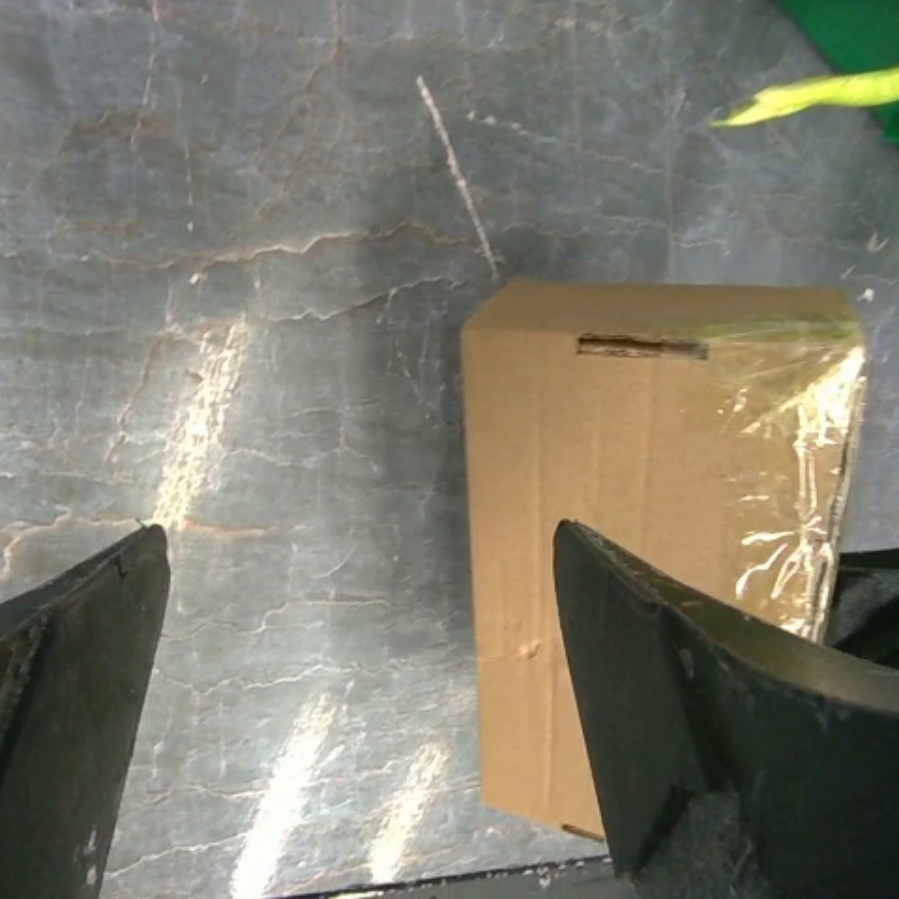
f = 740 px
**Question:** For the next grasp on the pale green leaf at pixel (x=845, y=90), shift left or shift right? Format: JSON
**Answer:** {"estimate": "right"}

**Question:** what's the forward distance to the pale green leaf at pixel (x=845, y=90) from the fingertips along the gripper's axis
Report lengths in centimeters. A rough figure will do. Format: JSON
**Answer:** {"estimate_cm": 10}

